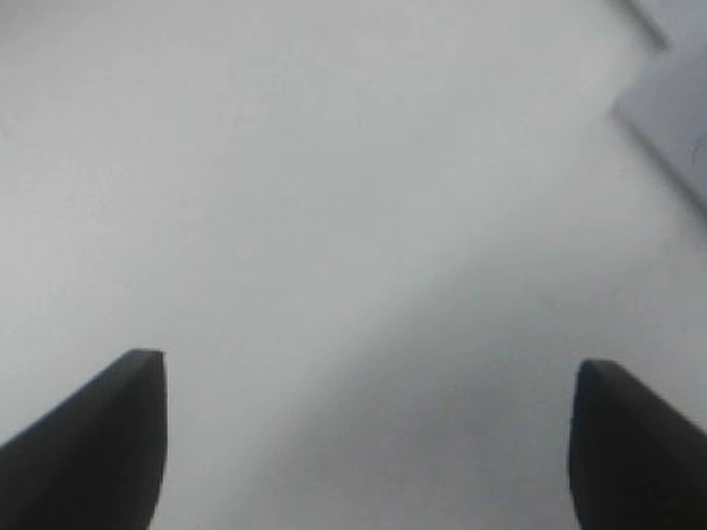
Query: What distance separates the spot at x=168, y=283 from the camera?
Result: Estimated at 27.7 centimetres.
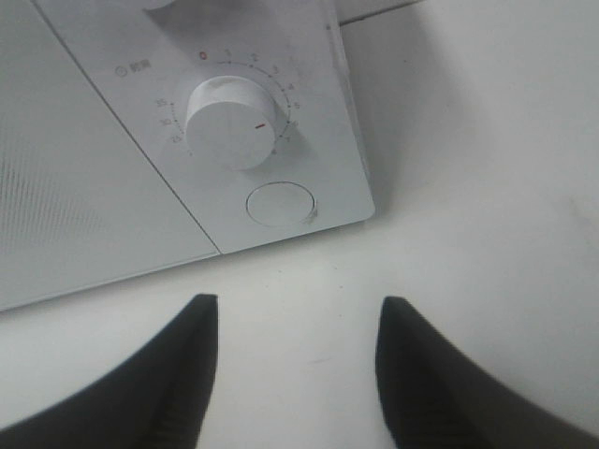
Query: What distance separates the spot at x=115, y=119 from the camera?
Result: Estimated at 19.9 centimetres.
